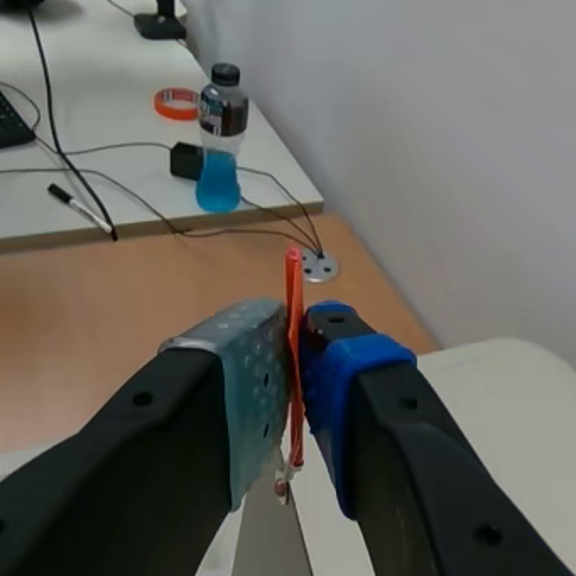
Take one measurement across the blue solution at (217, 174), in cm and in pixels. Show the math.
True size ~ 9.2 cm
Edge pixels: (217, 152), (217, 211)
Size in the image = 211 - 152 = 59 px
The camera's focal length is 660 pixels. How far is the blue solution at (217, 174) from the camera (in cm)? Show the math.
Depth = focal length * true size / size in the image = 660 * 9.2 / 59 = 102.9 cm
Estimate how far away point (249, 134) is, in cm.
121.6
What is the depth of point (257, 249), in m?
1.002
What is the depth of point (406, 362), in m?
0.103
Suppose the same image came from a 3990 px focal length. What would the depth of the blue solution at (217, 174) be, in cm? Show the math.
Depth = focal length * true size / size in the image = 3990 * 9.2 / 59 = 622.2 cm
